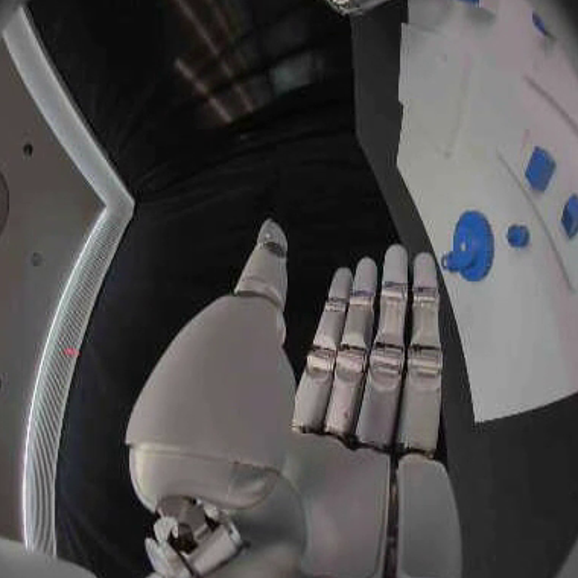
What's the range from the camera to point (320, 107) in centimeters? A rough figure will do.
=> 99 centimetres
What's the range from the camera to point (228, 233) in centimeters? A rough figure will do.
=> 104 centimetres
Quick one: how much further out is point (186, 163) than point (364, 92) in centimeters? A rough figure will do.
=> 85 centimetres
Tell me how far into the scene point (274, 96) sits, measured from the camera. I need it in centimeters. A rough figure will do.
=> 99 centimetres
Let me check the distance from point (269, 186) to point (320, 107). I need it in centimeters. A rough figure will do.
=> 46 centimetres
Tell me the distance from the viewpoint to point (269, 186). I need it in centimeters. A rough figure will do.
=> 108 centimetres
